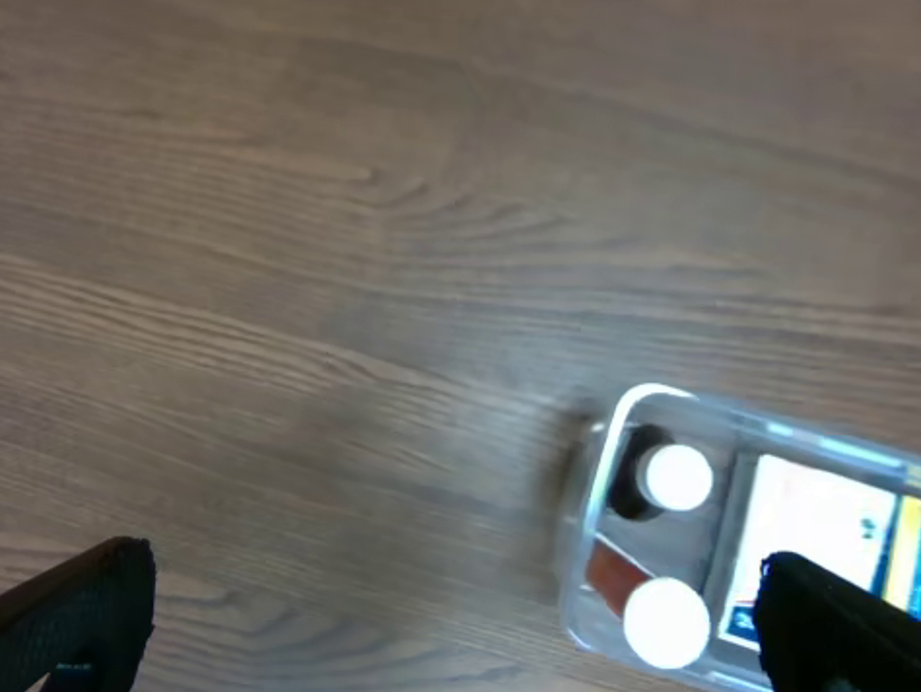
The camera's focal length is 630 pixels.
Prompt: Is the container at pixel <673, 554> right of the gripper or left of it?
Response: right

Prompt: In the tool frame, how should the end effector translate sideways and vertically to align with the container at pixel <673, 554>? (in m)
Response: right by 0.138 meters, down by 0.216 meters

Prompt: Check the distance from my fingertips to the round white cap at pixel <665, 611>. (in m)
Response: 0.195 meters

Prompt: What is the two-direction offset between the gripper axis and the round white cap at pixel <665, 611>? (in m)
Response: right by 0.086 meters, down by 0.134 meters

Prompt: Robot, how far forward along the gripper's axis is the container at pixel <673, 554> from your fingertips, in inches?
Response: 9.0 inches

